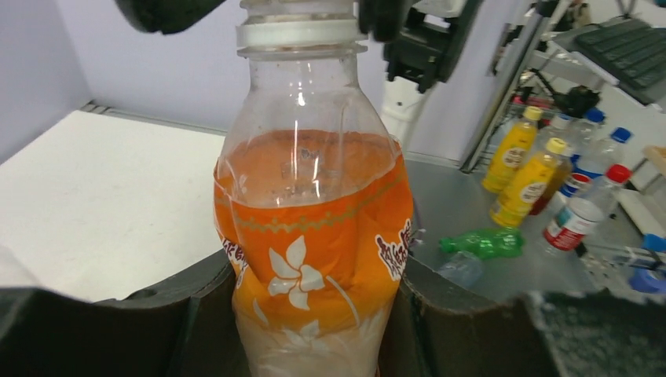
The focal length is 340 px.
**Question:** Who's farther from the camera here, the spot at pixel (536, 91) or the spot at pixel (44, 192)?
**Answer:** spot at pixel (536, 91)

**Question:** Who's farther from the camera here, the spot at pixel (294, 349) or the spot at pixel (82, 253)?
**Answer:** spot at pixel (82, 253)

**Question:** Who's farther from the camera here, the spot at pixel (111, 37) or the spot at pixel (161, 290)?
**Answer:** spot at pixel (111, 37)

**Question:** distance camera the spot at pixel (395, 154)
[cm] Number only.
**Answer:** 8.8

